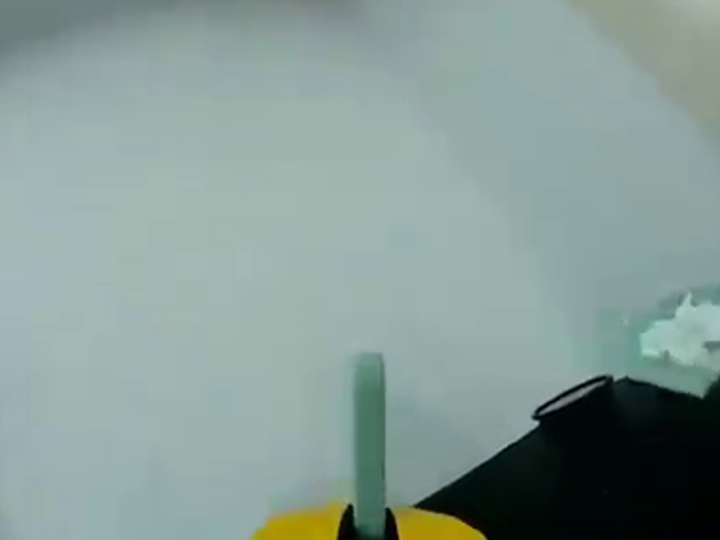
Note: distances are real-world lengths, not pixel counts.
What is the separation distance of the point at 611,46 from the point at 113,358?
102.7 centimetres

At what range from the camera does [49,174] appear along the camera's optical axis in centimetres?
63.8

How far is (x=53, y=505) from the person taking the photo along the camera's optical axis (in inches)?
15.81

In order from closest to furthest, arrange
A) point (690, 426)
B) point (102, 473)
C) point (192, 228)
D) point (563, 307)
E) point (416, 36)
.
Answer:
point (690, 426)
point (102, 473)
point (192, 228)
point (563, 307)
point (416, 36)

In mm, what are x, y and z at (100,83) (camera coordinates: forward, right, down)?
(769, -650, -497)

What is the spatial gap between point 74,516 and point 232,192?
64.5cm

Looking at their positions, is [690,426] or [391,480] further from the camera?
[391,480]

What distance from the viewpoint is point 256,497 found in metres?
0.513

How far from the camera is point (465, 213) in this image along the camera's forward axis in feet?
2.868

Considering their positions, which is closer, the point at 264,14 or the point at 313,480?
the point at 313,480

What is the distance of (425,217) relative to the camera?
2.741ft

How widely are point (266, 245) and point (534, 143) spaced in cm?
60.6

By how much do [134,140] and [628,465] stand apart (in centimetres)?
99.3

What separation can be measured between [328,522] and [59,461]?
0.625 meters

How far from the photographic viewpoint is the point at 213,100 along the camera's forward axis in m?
0.832

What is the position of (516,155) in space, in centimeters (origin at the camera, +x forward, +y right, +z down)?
(85.0, 35.7, -27.5)

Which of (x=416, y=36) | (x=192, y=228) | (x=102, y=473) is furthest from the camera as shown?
(x=416, y=36)

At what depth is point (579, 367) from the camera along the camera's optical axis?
30.90 inches

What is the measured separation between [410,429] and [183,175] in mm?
642

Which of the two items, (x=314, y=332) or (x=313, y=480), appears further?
(x=314, y=332)

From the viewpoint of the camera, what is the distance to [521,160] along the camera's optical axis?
33.03 inches

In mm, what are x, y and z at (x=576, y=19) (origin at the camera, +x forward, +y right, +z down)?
(587, 415, -515)

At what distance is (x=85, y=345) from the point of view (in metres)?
0.535
